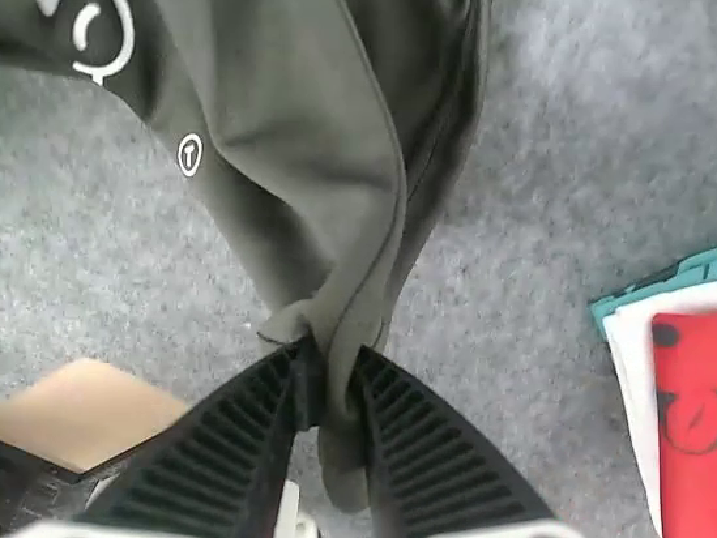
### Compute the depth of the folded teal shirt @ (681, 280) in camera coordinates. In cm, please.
22.2 cm.

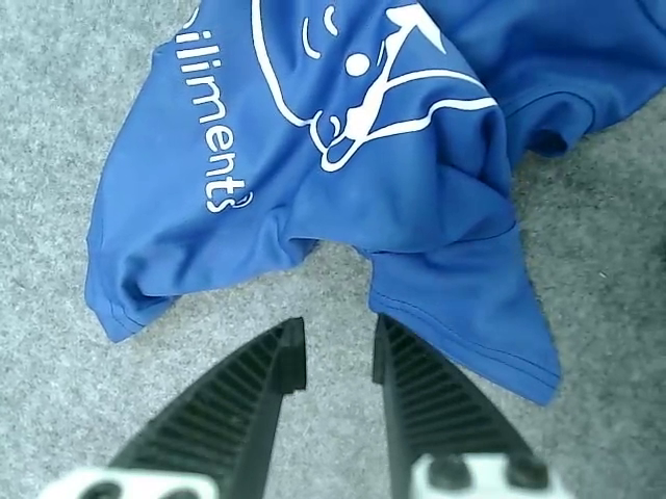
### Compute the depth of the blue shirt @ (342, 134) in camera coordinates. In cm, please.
20.6 cm.

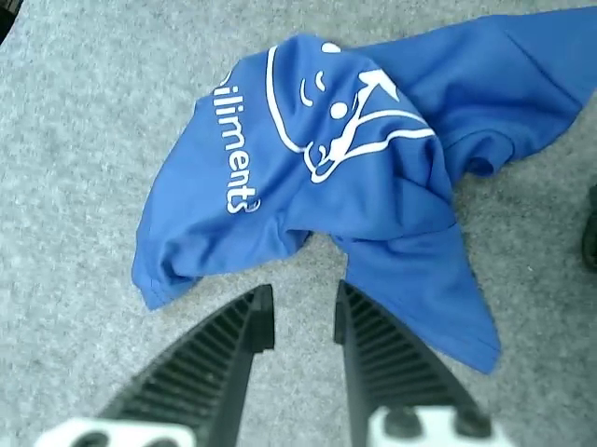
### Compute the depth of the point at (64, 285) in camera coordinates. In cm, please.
32.1 cm.

